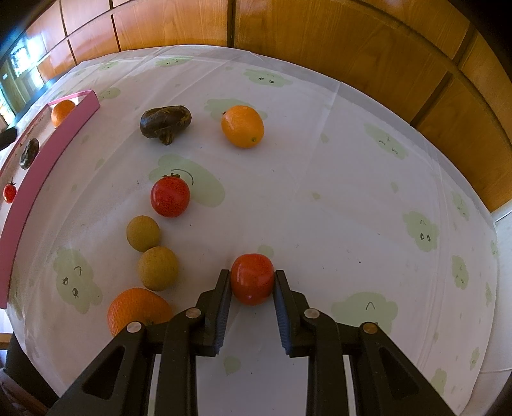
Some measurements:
Could a parallel gripper set to 1 centimetre close around the tomato? Yes or no?
Answer:
No
I'd like the distance from the camera to the tomato.
Answer:
10.4 centimetres
